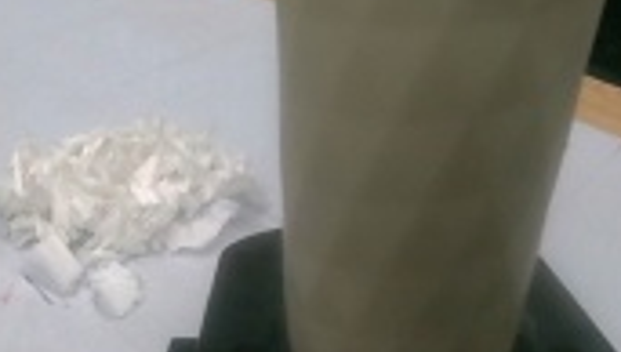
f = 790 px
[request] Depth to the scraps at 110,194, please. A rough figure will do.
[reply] approximately 36 cm
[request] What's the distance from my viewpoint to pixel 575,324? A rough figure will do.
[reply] approximately 8 cm
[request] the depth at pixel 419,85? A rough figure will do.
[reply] approximately 6 cm
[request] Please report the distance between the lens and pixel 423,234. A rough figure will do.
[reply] approximately 6 cm
